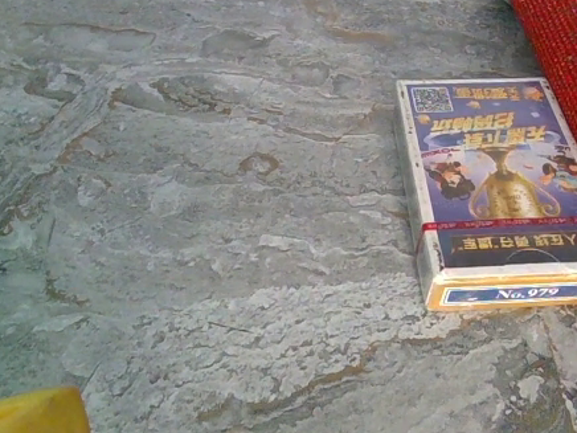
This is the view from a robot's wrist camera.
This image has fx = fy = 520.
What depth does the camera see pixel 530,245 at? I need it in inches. 5.9 in
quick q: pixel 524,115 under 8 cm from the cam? no
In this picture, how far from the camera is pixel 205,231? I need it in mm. 183 mm
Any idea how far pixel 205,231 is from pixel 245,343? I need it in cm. 4.5 cm
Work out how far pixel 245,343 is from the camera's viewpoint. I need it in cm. 15.8 cm
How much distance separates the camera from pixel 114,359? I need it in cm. 15.8 cm
